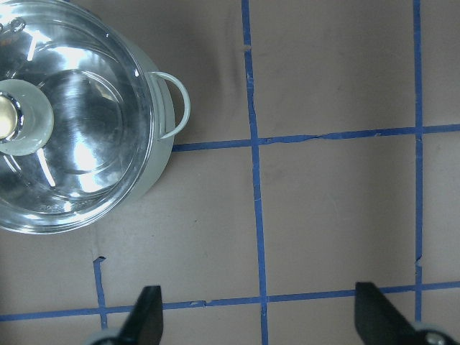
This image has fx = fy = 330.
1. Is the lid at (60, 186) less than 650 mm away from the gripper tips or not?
Yes
